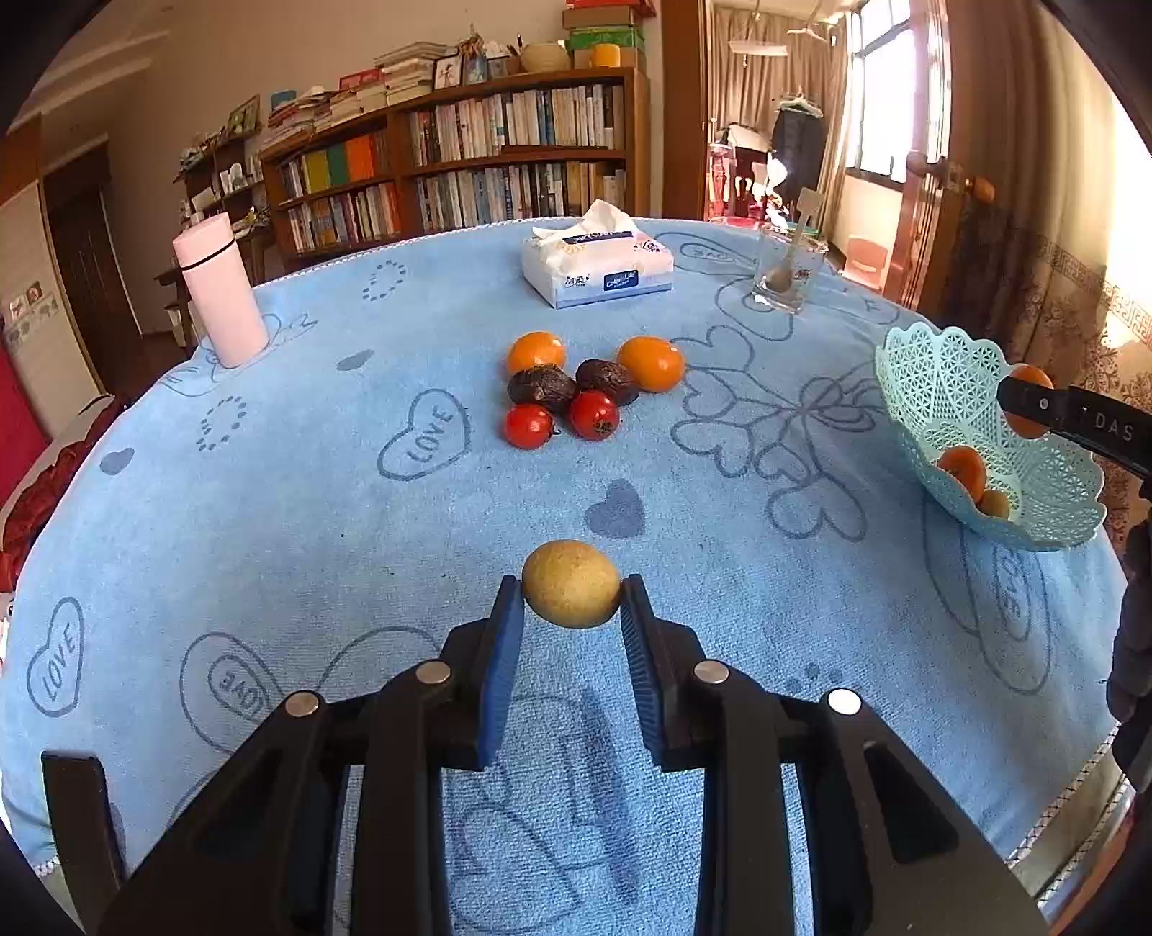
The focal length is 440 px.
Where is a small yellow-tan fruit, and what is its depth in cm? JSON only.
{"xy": [569, 579], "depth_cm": 11.1}
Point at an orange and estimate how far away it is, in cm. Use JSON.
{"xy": [654, 362], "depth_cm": 27.1}
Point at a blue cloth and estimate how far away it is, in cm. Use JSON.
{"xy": [297, 518], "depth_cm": 21.6}
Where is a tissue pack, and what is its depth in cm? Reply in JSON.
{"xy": [577, 264], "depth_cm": 35.3}
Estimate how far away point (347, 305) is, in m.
0.406
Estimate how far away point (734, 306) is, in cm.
37.3
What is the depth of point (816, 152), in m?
2.950
